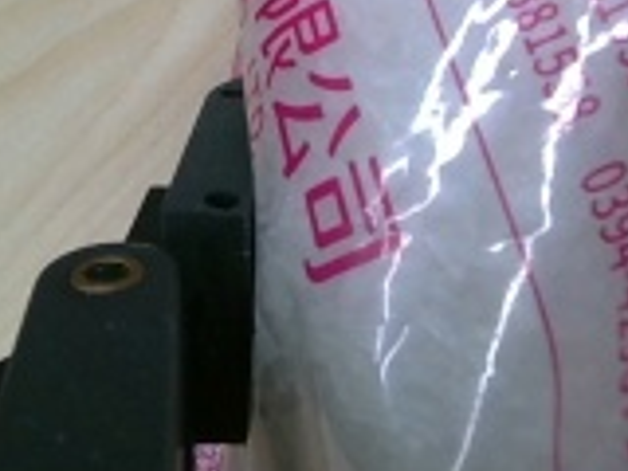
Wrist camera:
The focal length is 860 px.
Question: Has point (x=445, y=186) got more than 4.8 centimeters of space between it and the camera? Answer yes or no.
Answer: Yes

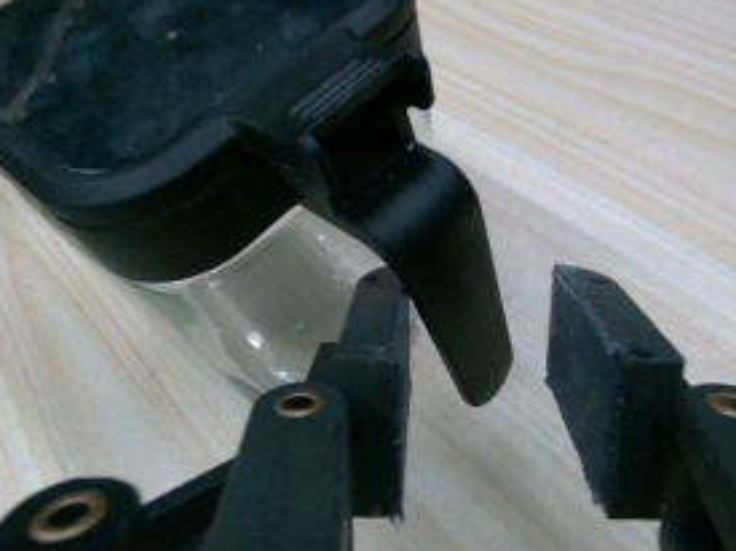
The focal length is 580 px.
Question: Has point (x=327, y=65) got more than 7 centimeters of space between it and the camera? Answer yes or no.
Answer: Yes

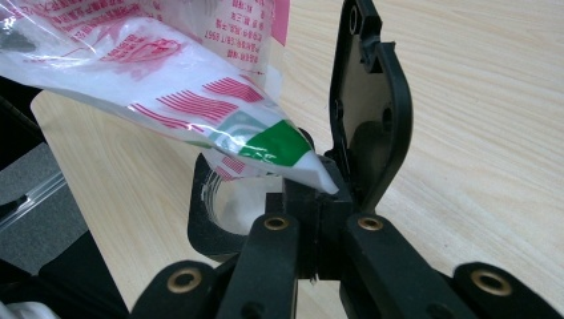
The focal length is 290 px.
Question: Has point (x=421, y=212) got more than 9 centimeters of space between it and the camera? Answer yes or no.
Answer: Yes

